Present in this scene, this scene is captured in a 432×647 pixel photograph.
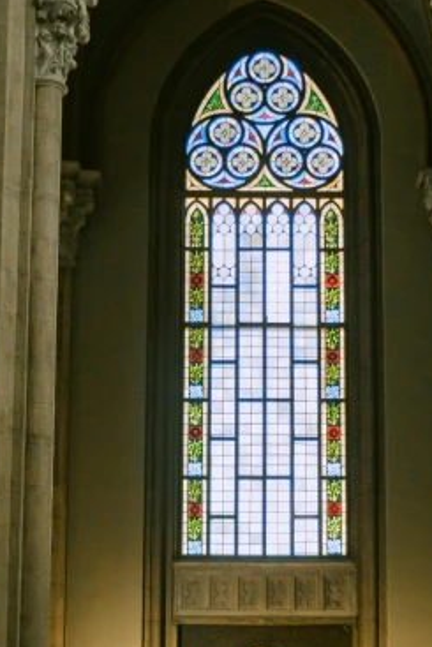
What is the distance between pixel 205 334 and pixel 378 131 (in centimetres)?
383

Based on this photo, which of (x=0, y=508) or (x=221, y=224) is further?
(x=221, y=224)

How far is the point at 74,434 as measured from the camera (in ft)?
86.0

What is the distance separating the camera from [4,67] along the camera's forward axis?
1829cm

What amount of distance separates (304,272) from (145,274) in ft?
7.29

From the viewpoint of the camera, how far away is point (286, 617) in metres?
25.4

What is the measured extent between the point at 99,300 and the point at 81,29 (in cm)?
809

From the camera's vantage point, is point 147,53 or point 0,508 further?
point 147,53

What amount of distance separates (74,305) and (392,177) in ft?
15.7

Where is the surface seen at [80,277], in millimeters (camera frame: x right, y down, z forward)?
(-1865, -626, 26910)

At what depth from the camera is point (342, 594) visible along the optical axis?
25.5m

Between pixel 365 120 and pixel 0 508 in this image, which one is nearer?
pixel 0 508

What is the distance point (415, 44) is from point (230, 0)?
278 cm

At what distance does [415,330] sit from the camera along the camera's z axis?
87.1ft

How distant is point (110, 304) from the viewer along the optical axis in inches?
1055

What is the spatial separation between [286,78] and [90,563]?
7.71 m

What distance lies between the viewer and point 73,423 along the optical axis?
26244 mm

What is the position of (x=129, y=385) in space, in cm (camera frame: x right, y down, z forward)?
(-117, 84, 2641)

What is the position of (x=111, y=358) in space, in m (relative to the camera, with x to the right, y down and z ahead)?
(-1.42, 0.48, 26.56)

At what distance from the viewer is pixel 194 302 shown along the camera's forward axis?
27119 millimetres

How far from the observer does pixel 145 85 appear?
2798cm
